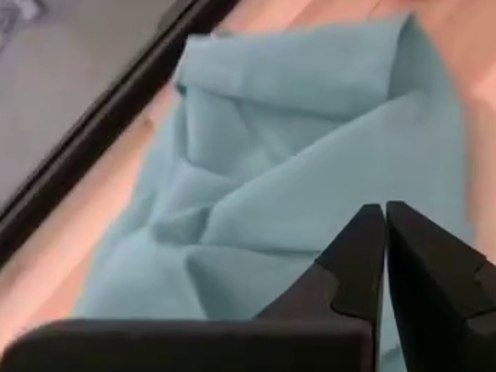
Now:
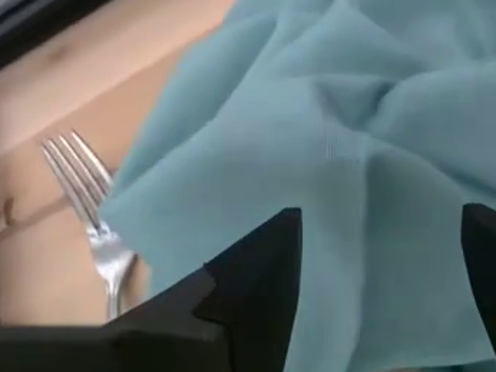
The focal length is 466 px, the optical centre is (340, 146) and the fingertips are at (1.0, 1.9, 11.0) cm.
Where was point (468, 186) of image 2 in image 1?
[280, 255]
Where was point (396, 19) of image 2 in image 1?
[225, 162]
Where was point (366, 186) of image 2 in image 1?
[191, 280]
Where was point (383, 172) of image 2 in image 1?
[197, 267]
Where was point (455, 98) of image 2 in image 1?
[254, 198]
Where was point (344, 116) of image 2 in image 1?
[178, 239]
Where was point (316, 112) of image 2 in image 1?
[151, 244]
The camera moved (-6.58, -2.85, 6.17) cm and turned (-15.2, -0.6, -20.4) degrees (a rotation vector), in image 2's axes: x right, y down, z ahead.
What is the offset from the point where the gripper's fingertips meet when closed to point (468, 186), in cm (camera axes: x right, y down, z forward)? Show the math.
In image 1: (280, 255)
Lens distortion: small
With the camera's turn undone = (280, 255) rotated by (15.2, 0.6, 20.4) degrees = (274, 106)
Parallax in x = 274 - 468 = -194 px
Pixels from centre = 274 - 340 = -66 px
Depth = (focal length · move right - pixels from centre · move ahead) / parallax = (466 · (-6.58) - (-66) · 6.17) / (-194) = (-3066.28 - (-407.22)) / (-194) = -2659.06 / (-194) = 13.7 cm
Right of the camera = (x - centre x) · depth / focal length = (468 - 340) · 13.7 / 466 = 3.8 cm
Down from the camera = (y - centre y) · depth / focal length = (186 - 146) · 13.7 / 466 = 1.2 cm
Offset = (right, down, depth) - fingertips = (3.8, 1.2, 13.7) - (1.0, 1.9, 11.0) = (2.8, -0.7, 2.7) cm
Would the fingertips close on that exact spot? no
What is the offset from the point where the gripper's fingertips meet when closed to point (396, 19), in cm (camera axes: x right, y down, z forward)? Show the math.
In image 1: (225, 162)
Lens distortion: small
With the camera's turn undone = (225, 162) rotated by (15.2, 0.6, 20.4) degrees = (250, -3)
Parallax in x = 250 - 396 = -146 px
Pixels from centre = 250 - 340 = -90 px
Depth = (focal length · move right - pixels from centre · move ahead) / parallax = (466 · (-6.58) - (-90) · 6.17) / (-146) = (-3066.28 - (-555.3)) / (-146) = -2510.98 / (-146) = 17.2 cm
Right of the camera = (x - centre x) · depth / focal length = (396 - 340) · 17.2 / 466 = 2.1 cm
Down from the camera = (y - centre y) · depth / focal length = (19 - 146) · 17.2 / 466 = -4.7 cm
Offset = (right, down, depth) - fingertips = (2.1, -4.7, 17.2) - (1.0, 1.9, 11.0) = (1.1, -6.6, 6.2) cm
Would the fingertips close on that exact spot? no
